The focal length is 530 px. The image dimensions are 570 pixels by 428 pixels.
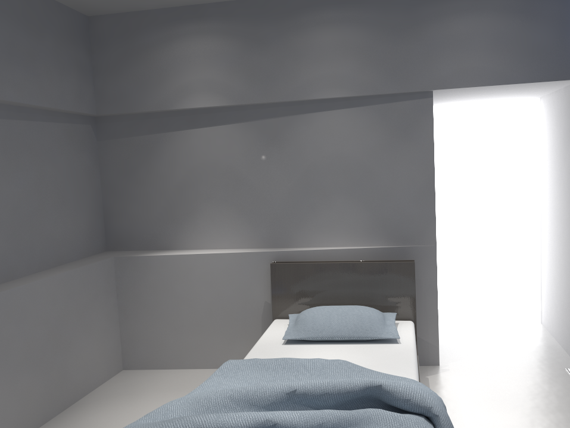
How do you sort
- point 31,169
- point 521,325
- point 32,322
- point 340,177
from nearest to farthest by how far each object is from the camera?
point 32,322, point 31,169, point 340,177, point 521,325

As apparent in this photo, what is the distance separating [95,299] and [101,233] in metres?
0.68

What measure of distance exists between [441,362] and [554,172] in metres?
1.77

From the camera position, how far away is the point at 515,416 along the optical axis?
121 inches

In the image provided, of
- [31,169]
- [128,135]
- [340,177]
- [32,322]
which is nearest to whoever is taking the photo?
[32,322]

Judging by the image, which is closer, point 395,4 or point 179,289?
point 395,4

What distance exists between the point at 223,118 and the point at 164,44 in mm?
706

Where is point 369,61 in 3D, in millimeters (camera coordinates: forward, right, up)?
(3743, 599, 1078)

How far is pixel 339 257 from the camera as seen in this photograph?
3894 millimetres

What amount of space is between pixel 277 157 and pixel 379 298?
1285 mm

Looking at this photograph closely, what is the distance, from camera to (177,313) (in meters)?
4.06

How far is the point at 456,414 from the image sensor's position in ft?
10.3

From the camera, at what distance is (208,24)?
12.9 ft

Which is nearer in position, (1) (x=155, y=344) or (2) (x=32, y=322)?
(2) (x=32, y=322)

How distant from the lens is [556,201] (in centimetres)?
417

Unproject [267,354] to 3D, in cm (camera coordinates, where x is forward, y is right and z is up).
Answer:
(312, -10, -83)

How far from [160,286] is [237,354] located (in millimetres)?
789

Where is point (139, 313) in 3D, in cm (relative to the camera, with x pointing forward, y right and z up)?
(409, -112, -77)

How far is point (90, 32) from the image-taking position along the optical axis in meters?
4.10

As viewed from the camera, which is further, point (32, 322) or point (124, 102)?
point (124, 102)

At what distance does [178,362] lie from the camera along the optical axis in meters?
4.09

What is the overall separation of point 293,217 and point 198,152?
2.98 feet

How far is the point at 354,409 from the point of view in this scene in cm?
229
